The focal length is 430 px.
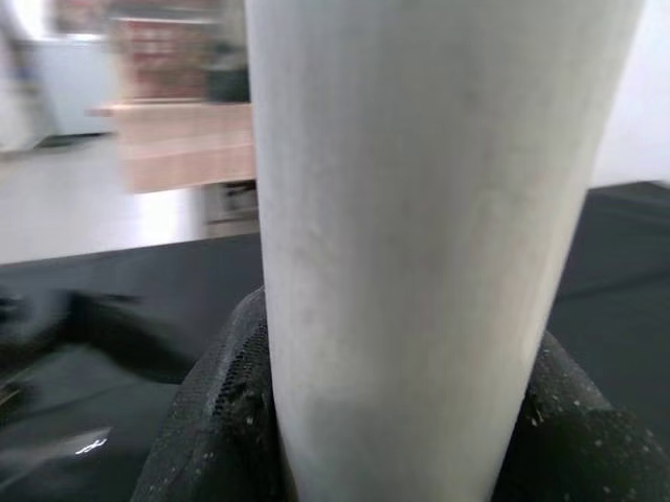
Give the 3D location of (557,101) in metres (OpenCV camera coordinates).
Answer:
(0.023, -0.015, 0.043)

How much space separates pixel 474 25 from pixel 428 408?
0.043 m

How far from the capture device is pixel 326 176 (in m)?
0.047

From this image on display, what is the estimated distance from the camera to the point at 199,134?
0.937 meters

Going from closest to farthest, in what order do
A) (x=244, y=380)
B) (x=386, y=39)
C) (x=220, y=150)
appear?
(x=386, y=39), (x=244, y=380), (x=220, y=150)

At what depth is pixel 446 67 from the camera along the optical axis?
40mm

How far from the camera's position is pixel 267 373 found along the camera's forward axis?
0.063 metres

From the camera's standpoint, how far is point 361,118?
4.3 centimetres

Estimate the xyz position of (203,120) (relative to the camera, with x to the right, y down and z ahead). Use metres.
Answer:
(-0.288, -0.276, 0.927)

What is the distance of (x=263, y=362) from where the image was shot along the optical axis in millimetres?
65

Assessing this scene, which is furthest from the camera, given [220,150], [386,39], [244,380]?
[220,150]

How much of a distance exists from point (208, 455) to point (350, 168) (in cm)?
4.1

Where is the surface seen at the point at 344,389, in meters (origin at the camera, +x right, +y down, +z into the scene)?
(0.001, 0.018, 0.053)

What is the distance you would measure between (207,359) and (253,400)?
1.1cm

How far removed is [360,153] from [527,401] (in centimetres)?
4.4

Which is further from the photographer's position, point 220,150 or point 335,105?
point 220,150

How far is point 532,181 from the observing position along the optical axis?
4.6 cm

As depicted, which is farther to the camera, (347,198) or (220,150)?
(220,150)

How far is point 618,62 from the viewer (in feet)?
0.146

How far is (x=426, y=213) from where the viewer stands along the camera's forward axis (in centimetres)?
4.6

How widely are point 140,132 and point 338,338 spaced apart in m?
0.971
